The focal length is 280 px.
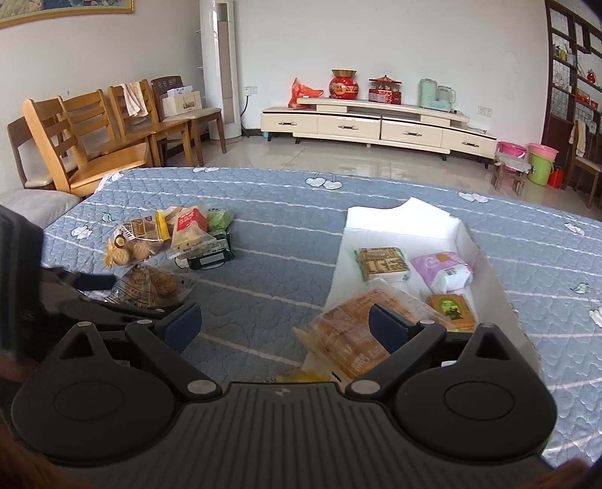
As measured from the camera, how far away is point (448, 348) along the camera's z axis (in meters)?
0.08

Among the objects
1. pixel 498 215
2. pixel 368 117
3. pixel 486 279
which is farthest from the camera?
pixel 368 117

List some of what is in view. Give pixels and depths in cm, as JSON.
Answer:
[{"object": "small orange packet", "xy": [451, 307], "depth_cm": 22.5}, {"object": "white tray", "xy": [485, 271], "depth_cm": 24.0}, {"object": "red-labelled pack", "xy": [189, 229], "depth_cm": 30.6}, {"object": "dark green packet", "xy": [211, 258], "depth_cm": 32.1}, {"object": "green-edged cracker pack", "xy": [382, 263], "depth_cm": 28.7}]

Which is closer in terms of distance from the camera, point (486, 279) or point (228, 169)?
point (486, 279)

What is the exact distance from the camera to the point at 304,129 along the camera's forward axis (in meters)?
2.56

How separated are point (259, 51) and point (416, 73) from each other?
1619mm

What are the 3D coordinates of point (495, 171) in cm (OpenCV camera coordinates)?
(167.0, -52.2, 170.7)

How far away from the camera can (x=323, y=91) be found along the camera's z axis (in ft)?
8.24

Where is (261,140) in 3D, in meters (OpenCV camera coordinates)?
(-0.251, -1.019, 2.837)

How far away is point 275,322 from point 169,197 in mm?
369

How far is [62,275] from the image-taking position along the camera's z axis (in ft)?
0.65

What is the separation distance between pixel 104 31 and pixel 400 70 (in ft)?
8.66

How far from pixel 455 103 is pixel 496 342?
2904 millimetres

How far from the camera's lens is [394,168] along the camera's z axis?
6.870 ft

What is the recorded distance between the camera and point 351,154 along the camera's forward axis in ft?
7.74

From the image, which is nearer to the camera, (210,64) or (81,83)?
(81,83)

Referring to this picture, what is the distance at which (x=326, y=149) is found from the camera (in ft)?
8.18

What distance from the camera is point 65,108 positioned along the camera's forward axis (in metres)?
0.98
